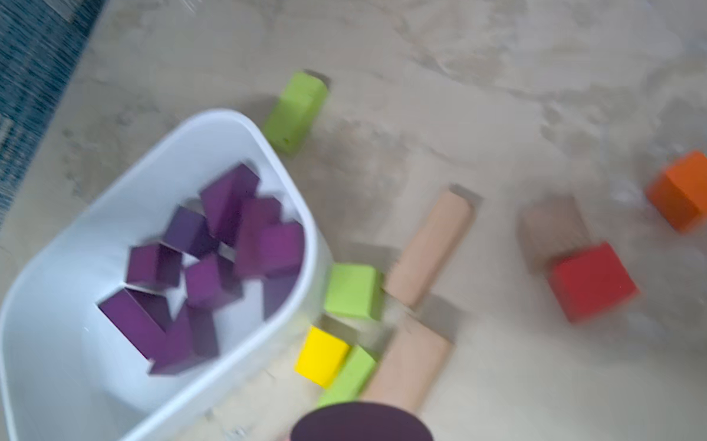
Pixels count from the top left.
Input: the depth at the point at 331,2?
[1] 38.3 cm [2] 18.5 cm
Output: 1
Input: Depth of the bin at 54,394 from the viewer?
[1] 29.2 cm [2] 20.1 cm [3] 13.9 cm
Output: 1
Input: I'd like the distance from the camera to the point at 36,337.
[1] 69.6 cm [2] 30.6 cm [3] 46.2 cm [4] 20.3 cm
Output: 2
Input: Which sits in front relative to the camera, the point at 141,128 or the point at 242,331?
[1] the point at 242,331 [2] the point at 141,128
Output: 1
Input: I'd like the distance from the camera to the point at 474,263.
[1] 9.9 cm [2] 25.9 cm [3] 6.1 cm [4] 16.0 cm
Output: 2
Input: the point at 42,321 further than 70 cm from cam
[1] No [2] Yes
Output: 1
